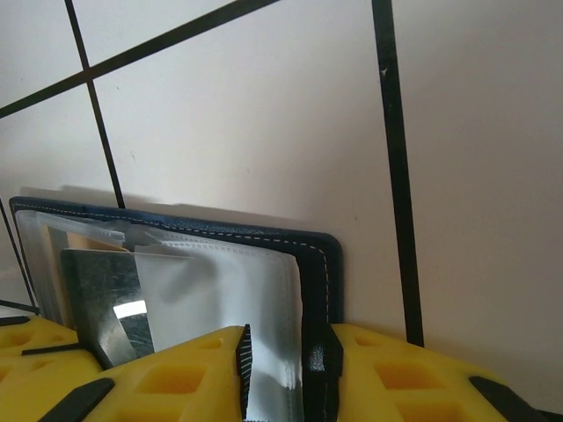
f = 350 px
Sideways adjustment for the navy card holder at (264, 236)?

0.7 cm to the left

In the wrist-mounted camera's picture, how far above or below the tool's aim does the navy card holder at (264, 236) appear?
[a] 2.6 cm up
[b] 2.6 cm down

a

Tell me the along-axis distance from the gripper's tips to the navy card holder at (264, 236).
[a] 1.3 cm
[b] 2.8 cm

a

